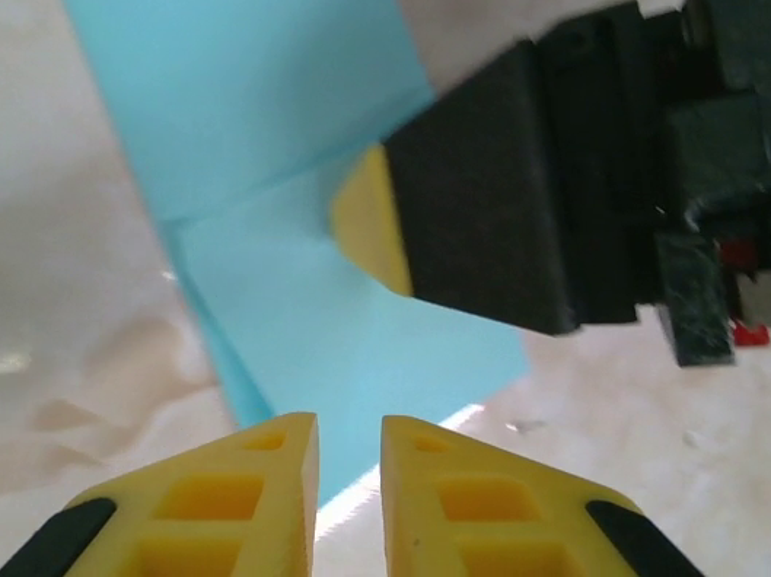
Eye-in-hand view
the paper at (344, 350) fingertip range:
7 cm
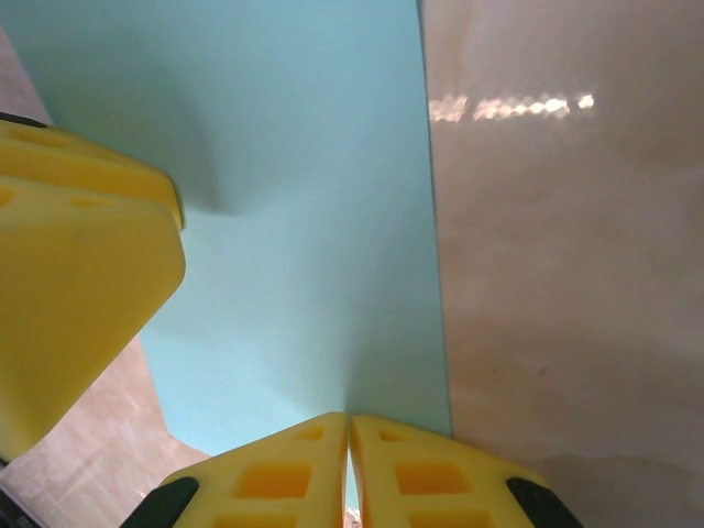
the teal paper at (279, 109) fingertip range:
7 cm
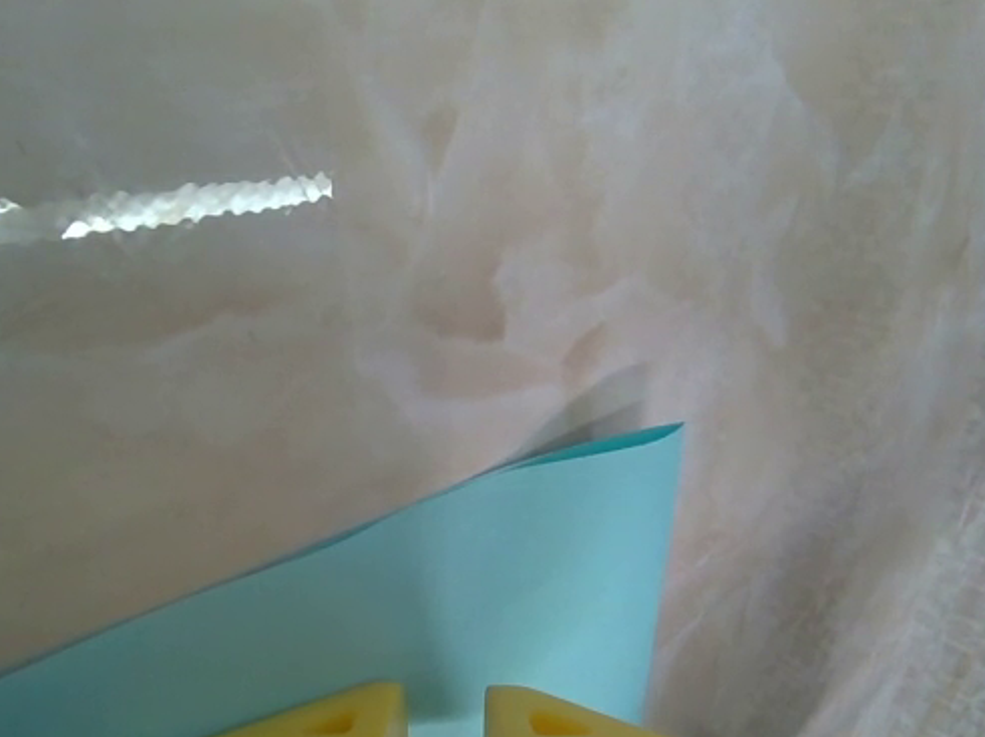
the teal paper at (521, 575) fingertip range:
2 cm
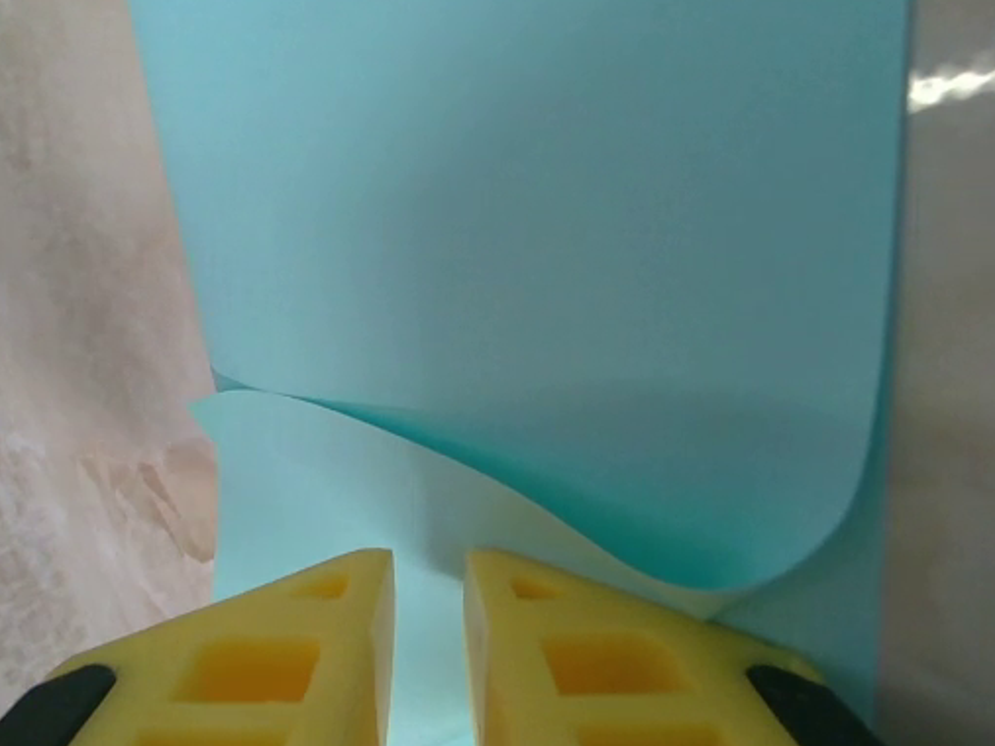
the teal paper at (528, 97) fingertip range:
6 cm
